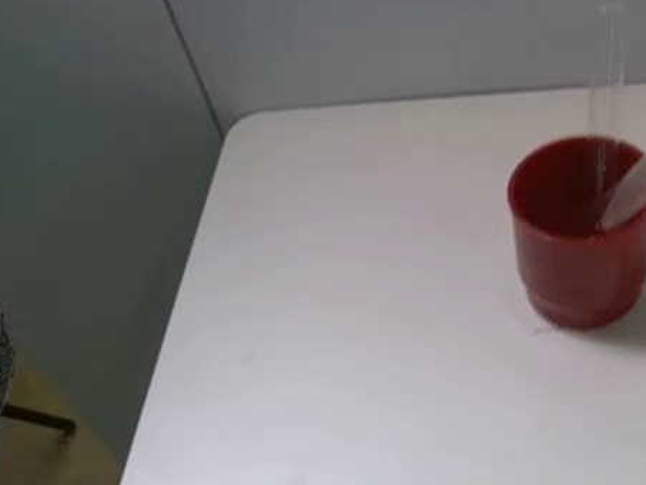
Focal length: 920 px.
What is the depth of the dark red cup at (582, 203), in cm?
53.9
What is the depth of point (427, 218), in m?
0.650
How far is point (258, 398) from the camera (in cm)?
59.9
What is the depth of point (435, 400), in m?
0.565
